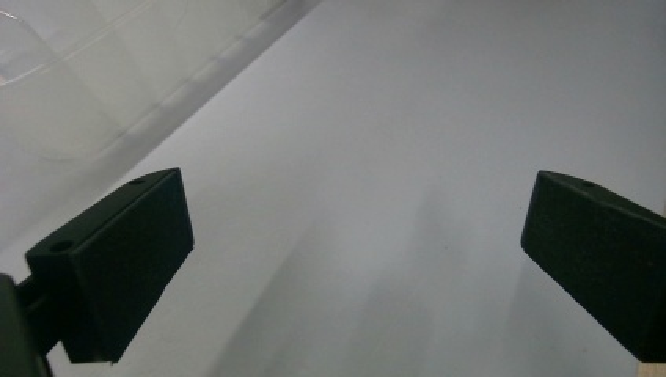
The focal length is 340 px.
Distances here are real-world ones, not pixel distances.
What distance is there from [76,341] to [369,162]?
12.6 centimetres

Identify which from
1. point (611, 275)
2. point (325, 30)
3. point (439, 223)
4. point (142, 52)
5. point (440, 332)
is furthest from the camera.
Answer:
point (325, 30)

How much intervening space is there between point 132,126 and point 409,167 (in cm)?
14.8

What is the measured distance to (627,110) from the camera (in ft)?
0.57

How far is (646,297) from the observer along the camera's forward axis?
5.9cm

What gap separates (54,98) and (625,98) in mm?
275

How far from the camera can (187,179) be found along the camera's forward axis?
0.16 meters

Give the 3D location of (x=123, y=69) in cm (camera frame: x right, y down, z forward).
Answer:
(-10.1, -5.8, 16.4)

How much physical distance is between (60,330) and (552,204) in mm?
102

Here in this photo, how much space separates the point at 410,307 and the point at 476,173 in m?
0.07

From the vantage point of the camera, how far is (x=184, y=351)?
0.12 metres

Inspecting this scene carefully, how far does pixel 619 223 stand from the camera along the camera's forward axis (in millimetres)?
62

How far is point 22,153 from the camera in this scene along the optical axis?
0.585 ft

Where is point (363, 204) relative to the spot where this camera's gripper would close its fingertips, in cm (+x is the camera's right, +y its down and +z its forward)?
(0.3, 0.5, 3.7)

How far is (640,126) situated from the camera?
0.547 feet

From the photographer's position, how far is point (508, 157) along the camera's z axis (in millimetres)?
160

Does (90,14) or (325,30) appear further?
(325,30)

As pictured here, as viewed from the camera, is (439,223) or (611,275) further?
(439,223)

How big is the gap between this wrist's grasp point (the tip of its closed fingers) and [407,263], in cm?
3.9

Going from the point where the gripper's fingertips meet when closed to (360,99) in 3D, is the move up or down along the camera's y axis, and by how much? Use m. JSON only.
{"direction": "up", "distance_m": 0.051}

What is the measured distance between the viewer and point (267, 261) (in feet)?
0.45

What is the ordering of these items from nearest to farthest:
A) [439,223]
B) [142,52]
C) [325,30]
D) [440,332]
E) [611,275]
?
[611,275] < [440,332] < [439,223] < [142,52] < [325,30]

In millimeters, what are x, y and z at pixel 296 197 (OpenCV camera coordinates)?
(-17, 4, 153)

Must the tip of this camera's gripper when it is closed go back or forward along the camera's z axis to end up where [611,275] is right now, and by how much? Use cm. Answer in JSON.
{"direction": "back", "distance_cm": 4.8}

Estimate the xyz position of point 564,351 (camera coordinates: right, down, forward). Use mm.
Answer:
(77, 54, 112)

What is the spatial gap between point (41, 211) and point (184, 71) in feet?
0.33

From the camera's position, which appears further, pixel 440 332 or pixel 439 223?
pixel 439 223
